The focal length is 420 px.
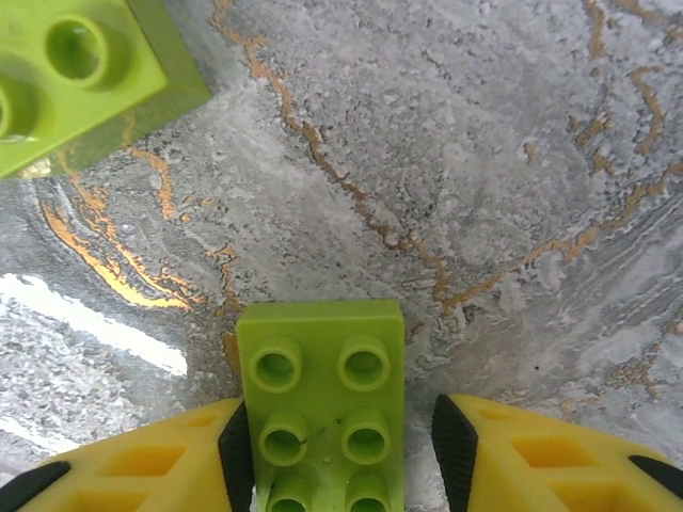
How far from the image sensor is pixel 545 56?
0.074 metres

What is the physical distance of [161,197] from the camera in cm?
8.2

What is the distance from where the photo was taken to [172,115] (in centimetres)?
7.5

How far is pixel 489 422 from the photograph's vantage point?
0.243 feet

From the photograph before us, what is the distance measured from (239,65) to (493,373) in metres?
0.081

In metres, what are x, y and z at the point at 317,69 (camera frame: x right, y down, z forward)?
(-0.005, -0.034, 0.075)

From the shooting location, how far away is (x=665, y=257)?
83 mm

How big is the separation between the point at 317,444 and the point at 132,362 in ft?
0.146

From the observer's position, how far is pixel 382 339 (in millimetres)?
78

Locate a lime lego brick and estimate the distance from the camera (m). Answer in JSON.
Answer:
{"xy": [320, 389], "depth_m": 0.081}

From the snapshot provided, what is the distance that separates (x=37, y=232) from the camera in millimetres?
84

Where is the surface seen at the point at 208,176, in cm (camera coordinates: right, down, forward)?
(-2.6, -1.5, 8.1)

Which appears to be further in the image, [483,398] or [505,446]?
[483,398]

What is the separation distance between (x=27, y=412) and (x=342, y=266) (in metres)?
0.081

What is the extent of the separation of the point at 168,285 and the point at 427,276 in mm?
54

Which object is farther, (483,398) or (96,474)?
(483,398)

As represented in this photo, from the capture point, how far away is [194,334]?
89 mm
